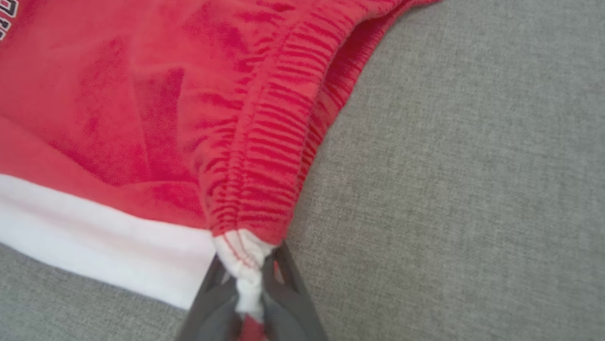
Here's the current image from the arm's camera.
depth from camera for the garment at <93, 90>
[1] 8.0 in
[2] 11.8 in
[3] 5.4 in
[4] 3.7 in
[3]
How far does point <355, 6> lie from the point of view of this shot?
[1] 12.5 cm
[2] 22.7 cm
[1]
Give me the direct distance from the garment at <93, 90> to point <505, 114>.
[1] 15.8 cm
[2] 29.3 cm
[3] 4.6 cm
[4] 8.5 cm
[1]
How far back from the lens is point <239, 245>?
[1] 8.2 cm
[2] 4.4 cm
[1]
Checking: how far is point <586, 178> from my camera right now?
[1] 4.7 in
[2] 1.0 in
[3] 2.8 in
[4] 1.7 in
[1]
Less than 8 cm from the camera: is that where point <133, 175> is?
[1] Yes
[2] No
[2]
